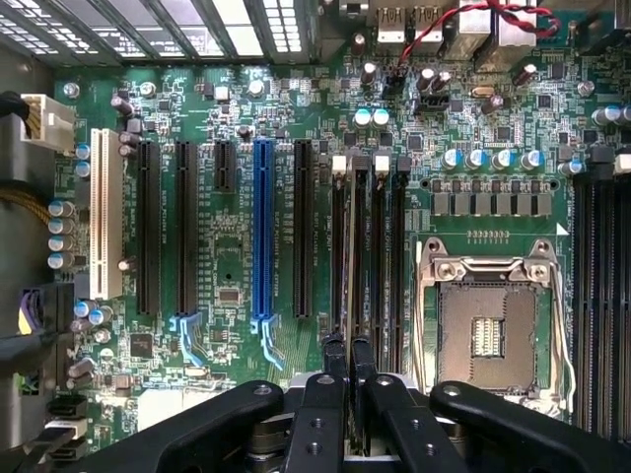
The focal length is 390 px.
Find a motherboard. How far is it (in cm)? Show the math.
Position in the image: (268, 209)
Edges: (53, 249), (572, 215)
Span in the image = sqrt((572 - 53)^2 + (249 - 215)^2) = 520 px
Real span: about 26.9 cm
Depth = focal length * real span / span in the image = 390 * 26.9 / 520 = 20.2 cm
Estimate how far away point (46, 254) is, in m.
0.205
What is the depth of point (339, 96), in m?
0.203
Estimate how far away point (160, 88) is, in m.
0.206
